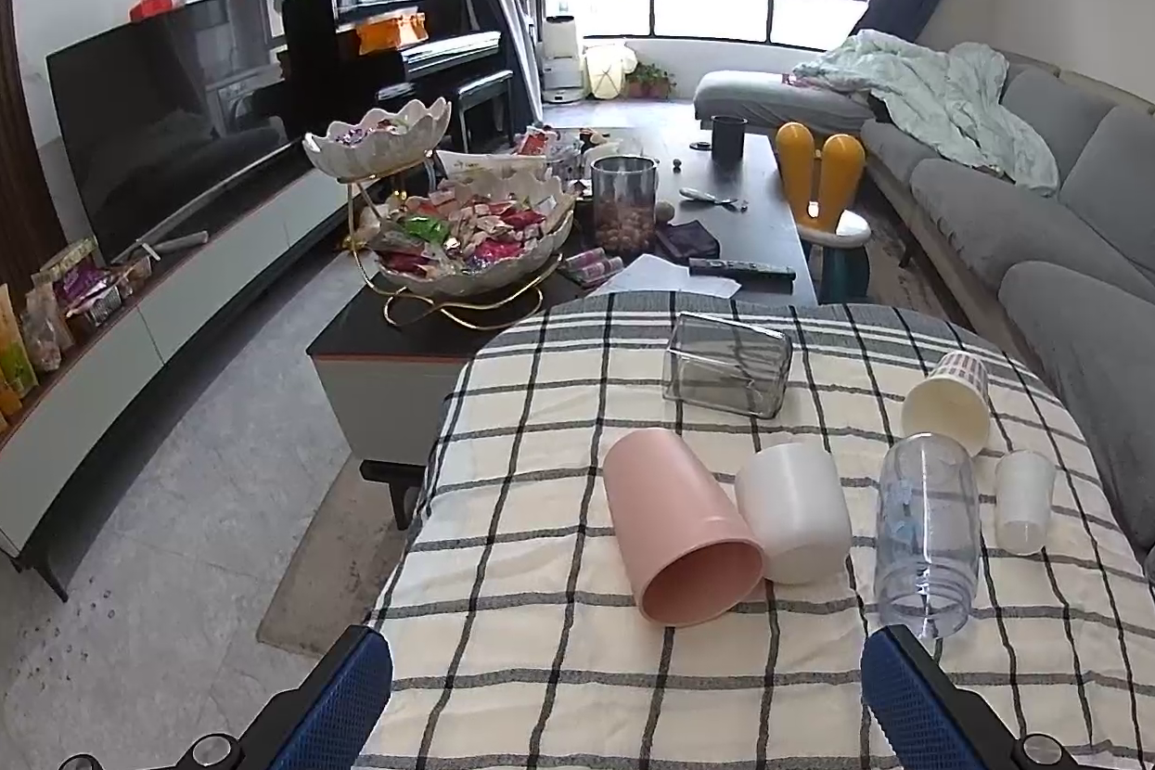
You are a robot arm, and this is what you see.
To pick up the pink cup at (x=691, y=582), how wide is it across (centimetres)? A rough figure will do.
7 centimetres
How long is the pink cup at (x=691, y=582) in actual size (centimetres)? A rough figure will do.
12 centimetres
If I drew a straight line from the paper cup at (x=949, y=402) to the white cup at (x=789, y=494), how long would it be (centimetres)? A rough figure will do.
18 centimetres
